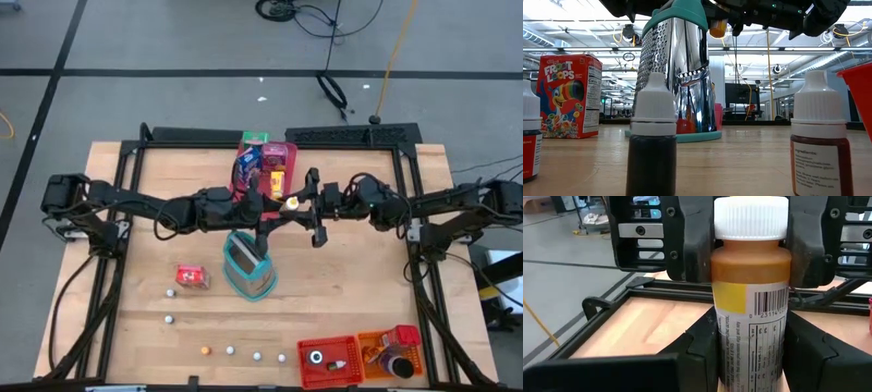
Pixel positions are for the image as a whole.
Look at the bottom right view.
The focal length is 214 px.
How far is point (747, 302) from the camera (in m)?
0.07
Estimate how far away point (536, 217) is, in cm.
477.7
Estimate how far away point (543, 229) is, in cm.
423.4
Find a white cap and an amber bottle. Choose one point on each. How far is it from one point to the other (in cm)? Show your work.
White cap: pixel (721, 221), depth ≈ 7.3 cm
Amber bottle: pixel (750, 287), depth ≈ 7.2 cm
Gap in the image plane ≈ 2.4 cm
Depth gap = 7.3 − 7.2 = 0.1 cm
Total distance = √(gap in the image plane² + depth gap²) = √(2.4² + 0.1²) = 2.4 cm
